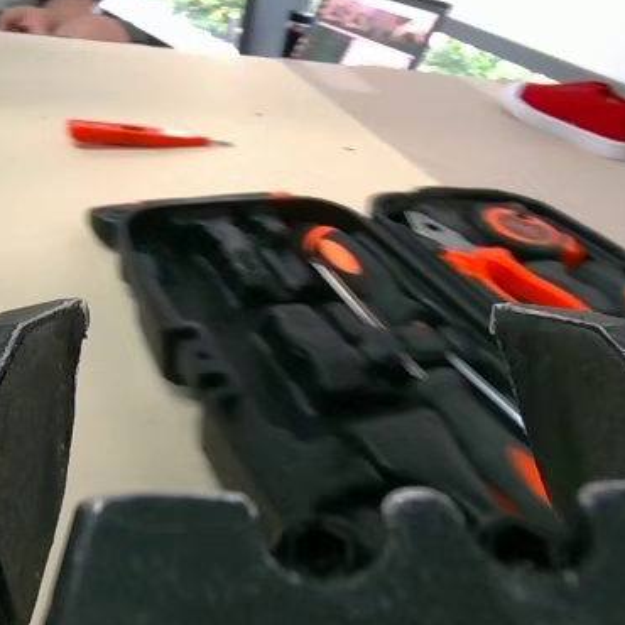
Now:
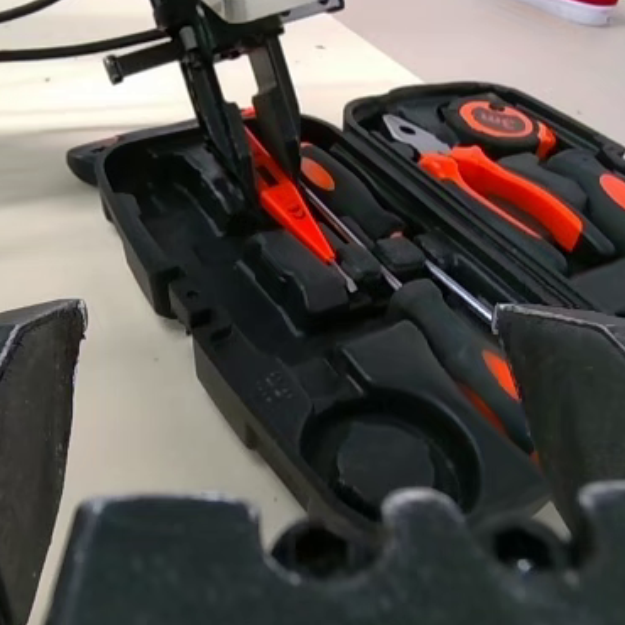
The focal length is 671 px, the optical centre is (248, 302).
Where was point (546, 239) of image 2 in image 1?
hidden
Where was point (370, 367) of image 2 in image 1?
[388, 451]
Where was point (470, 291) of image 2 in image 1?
[496, 387]
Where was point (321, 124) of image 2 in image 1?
[348, 211]
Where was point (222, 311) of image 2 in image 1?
[233, 377]
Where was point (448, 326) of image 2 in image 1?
[472, 419]
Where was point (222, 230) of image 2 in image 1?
[239, 301]
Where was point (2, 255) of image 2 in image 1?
[11, 302]
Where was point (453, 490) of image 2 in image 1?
hidden
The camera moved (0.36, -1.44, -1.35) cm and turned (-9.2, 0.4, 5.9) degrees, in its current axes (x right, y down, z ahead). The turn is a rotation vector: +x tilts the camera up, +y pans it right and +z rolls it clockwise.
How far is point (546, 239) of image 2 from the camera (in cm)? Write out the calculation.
Match in image 1: hidden, so can't triangulate
Depth ≈ 30.7 cm
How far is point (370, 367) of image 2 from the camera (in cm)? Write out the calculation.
Match in image 1: (388, 451)
Lens distortion: small
Without the rotation = (388, 451) rotated by (9.2, -0.4, -5.9) degrees = (389, 326)
Shift in y = 326 − 367 = -41 px
Pixels from centre = 326 − 302 = 24 px
Depth = (focal length × move down − pixels from centre × move ahead) / shift = (671 × (-1.44) − 24 × (-1.35)) / (-41) = (-966.24 − (-32.4)) / (-41) = -933.84 / (-41) = 22.8 cm
